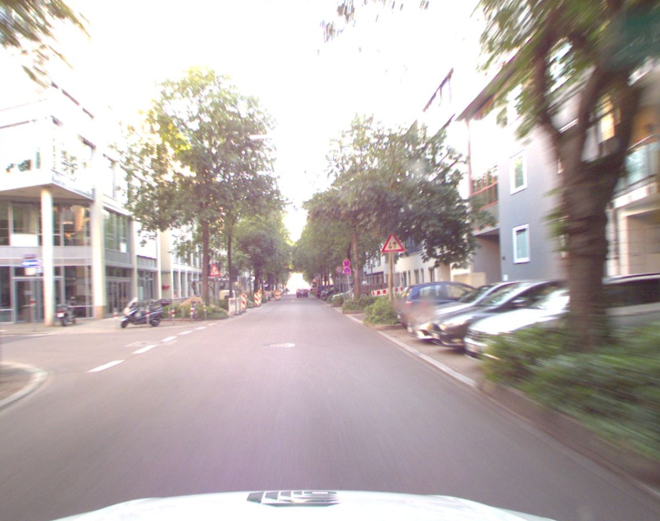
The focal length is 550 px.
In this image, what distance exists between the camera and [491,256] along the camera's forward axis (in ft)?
97.2

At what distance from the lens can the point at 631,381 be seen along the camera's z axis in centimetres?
514

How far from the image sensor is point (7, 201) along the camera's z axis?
2707 centimetres

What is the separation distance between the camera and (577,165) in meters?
6.80

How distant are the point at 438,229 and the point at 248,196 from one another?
11780 mm

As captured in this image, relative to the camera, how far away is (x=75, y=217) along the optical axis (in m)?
34.3

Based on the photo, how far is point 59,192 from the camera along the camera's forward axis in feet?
87.7

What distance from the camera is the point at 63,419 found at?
6.38m

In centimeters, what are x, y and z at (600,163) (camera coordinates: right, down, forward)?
(315, -111, 687)

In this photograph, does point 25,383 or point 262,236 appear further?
point 262,236

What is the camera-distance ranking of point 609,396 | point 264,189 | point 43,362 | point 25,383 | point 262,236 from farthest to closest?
1. point 262,236
2. point 264,189
3. point 43,362
4. point 25,383
5. point 609,396

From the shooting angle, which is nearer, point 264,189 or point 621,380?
point 621,380

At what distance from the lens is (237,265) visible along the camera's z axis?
48.3 m

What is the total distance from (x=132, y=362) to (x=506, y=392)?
776 centimetres

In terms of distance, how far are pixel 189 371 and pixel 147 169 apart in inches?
790

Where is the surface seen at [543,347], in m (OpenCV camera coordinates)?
(2.68, 1.11, 7.24)

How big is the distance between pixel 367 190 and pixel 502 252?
14222 mm

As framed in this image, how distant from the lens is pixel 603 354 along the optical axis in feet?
18.2

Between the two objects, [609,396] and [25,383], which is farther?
[25,383]

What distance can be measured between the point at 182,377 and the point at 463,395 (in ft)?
15.2

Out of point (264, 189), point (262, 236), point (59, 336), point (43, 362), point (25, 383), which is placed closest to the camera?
point (25, 383)

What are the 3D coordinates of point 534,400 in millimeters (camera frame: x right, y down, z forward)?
(2170, 1494, 6085)

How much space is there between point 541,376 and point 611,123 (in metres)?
3.15
